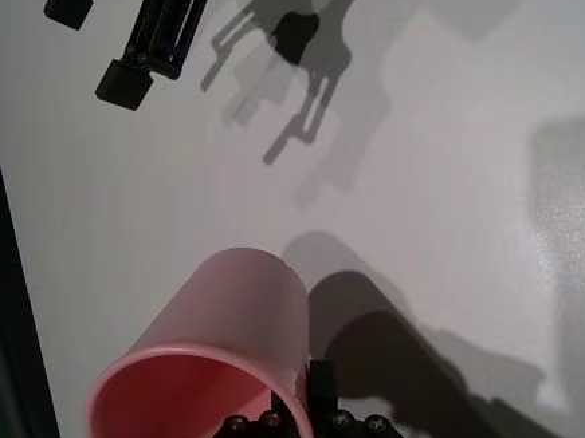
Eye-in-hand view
- What is the distance between the spot at pixel (320, 59) and the spot at pixel (507, 387), measured point to point, in cm?
- 20cm
- What's the depth to the cup at pixel (219, 351), in cm?
- 13cm
